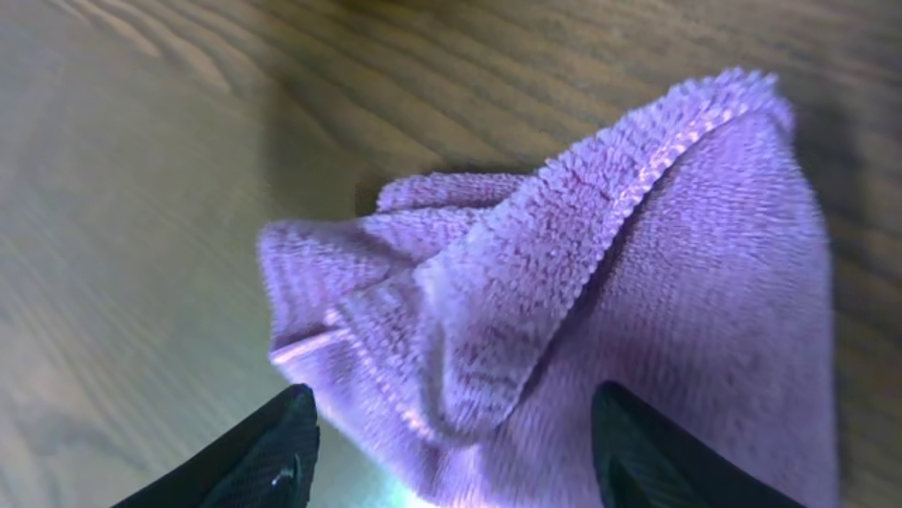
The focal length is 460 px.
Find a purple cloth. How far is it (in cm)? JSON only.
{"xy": [625, 267], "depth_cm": 10.6}
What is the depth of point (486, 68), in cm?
18.6
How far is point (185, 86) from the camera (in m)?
0.248
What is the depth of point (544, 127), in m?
0.174
